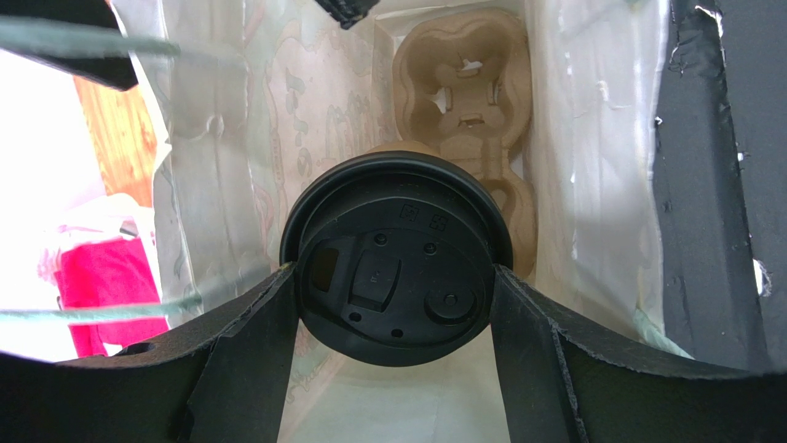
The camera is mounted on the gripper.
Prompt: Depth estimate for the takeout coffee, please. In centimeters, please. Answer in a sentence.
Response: In this image, the depth of the takeout coffee is roughly 13.2 cm.

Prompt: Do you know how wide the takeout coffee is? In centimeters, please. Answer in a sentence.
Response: The estimated width of the takeout coffee is 7.7 cm.

